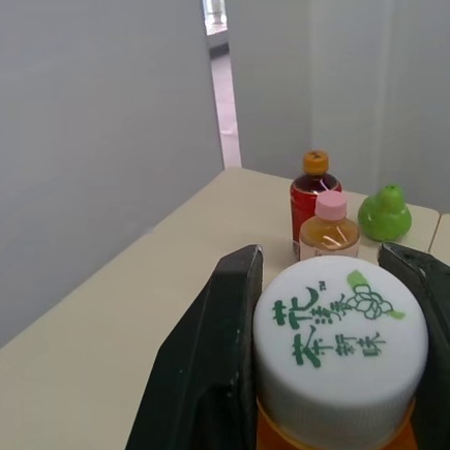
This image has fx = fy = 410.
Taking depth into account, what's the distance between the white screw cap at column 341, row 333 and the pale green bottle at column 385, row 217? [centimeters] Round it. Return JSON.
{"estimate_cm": 46}
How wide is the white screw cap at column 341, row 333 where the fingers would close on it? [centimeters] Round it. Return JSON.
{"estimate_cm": 3}
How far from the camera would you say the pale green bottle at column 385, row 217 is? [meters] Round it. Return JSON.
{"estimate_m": 0.51}
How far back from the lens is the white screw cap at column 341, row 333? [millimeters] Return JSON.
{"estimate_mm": 69}
